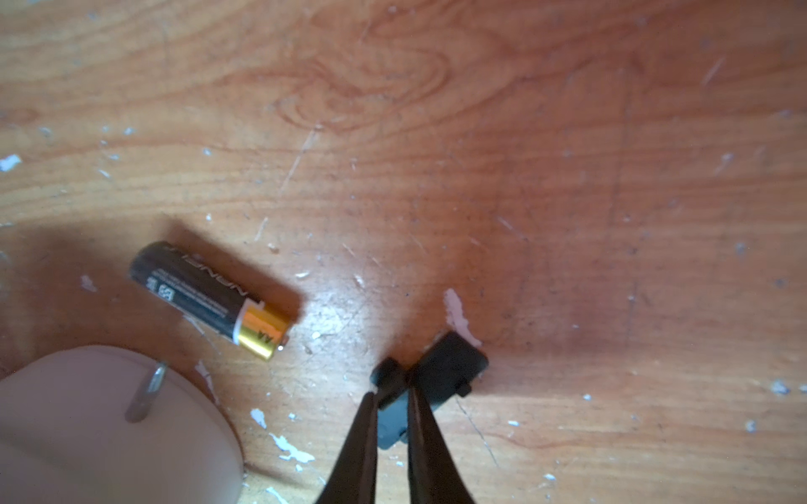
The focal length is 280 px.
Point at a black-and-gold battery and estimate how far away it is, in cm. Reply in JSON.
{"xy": [166, 270], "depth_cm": 8.5}
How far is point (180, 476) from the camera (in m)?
0.099
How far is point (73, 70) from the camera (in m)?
0.082
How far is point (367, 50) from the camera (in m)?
0.070
